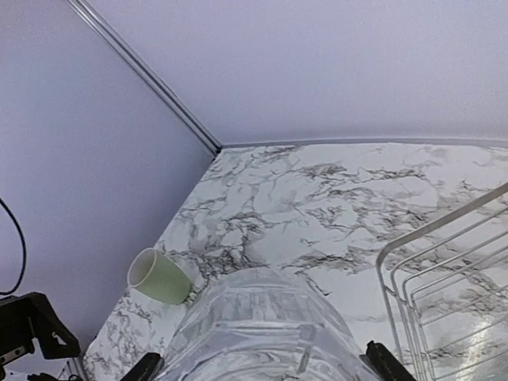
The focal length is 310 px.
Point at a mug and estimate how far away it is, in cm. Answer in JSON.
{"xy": [159, 278], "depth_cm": 50.5}
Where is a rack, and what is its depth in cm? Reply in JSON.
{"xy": [477, 269], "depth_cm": 28.3}
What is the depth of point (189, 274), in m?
0.601
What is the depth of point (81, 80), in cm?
64.4
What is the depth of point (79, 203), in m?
0.686
